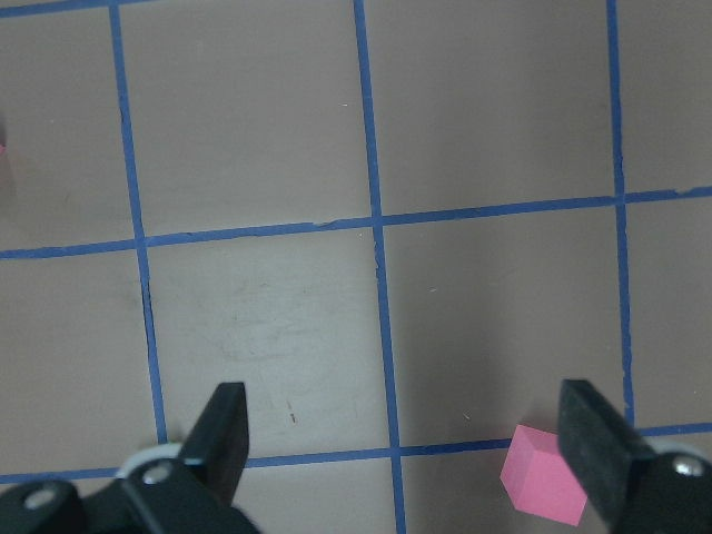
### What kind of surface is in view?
A grey surface with blue grid lines

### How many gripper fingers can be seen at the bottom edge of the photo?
Two gripper fingers are visible.

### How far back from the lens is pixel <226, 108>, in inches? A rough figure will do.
20

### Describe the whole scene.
A camera looks down on a flat grey surface marked with a grid of blue lines. Dark gripper fingers reach in at the bottom left and bottom right, and a pink block sits next to the right one. A bit of something pinkish also shows at the left edge.

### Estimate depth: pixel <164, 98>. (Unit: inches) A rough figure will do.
20

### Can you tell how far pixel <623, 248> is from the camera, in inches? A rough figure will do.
20

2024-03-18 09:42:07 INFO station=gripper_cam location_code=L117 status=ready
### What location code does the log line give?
The location code is L117.

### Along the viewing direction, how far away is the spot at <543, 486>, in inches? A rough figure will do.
19

